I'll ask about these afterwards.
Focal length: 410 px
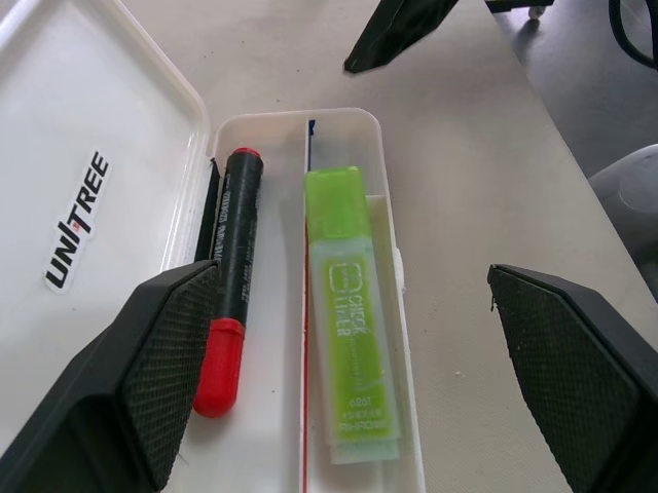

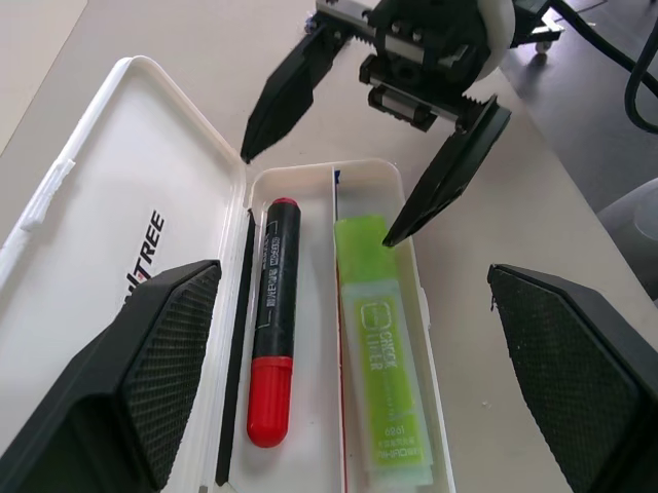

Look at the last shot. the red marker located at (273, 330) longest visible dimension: 124 millimeters
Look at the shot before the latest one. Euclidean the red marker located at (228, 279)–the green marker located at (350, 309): 51 millimeters
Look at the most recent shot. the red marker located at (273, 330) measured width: 17 millimeters
